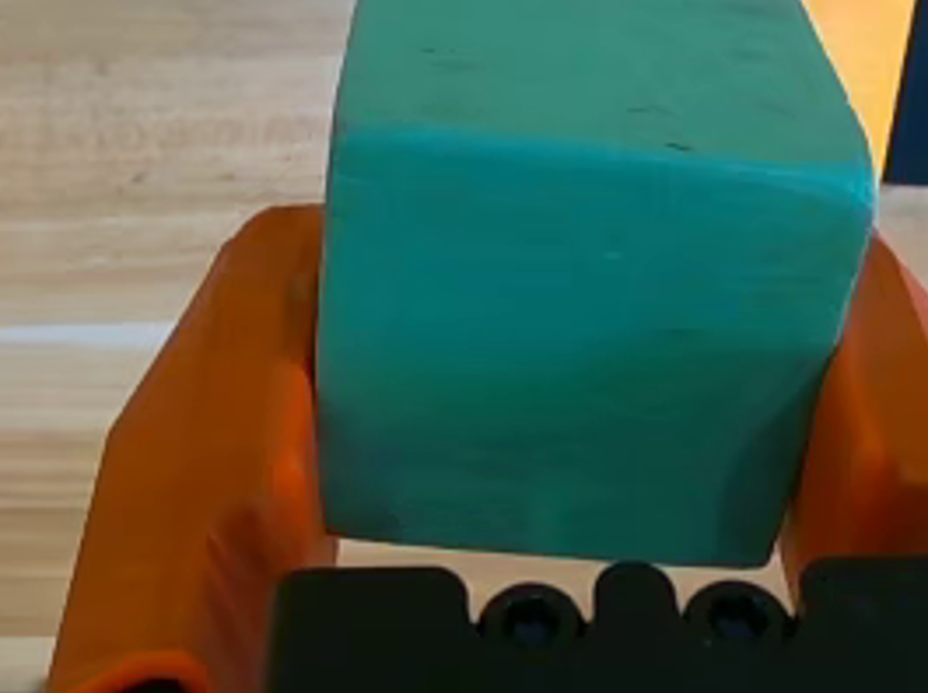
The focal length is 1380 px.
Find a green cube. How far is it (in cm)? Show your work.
Position in the image: (583, 253)
Endpoints: (326, 230), (857, 274)
Apparent size = sqrt((857 - 326)**2 + (274 - 230)**2) = 533 px
Real size ~ 4.1 cm
Distance = focal length * real size / apparent size = 1380 * 4.1 / 533 = 10.6 cm
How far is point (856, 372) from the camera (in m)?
0.110
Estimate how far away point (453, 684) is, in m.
0.074
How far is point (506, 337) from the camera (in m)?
0.111
